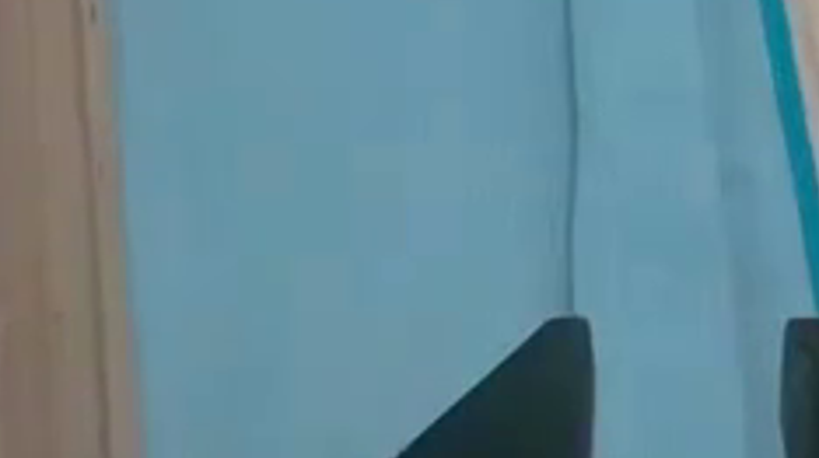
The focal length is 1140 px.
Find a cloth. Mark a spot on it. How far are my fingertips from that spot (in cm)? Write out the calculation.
Where the fingertips would meet: pixel (689, 358), depth ~ 10.9 cm
Cloth: pixel (446, 57), depth ~ 27.3 cm
Forward = object depth - fingertip depth = 27.3 - 10.9 = 16.4 cm
Right of the fingertips ~ -4.3 cm
Down from the fingertips ~ -4.4 cm
Straight-line distance = sqrt(forward**2 + right**2 + down**2) = sqrt(16.4**2 + (-4.3)**2 + (-4.4)**2) = 17.5 cm
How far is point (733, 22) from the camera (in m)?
0.277
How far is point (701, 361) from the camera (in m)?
0.261
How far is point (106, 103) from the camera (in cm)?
26.9
